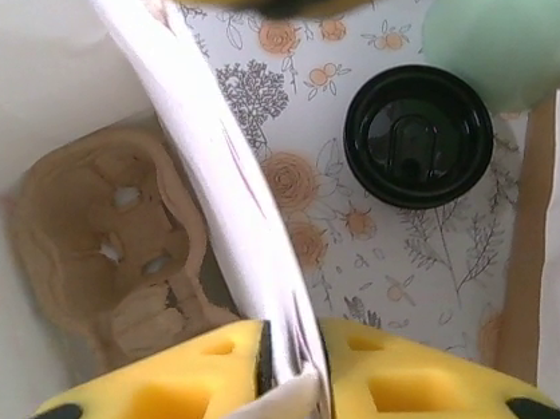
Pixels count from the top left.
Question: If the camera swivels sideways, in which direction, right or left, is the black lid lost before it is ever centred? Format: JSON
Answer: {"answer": "left"}

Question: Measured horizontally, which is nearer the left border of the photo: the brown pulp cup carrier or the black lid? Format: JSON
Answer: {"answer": "the brown pulp cup carrier"}

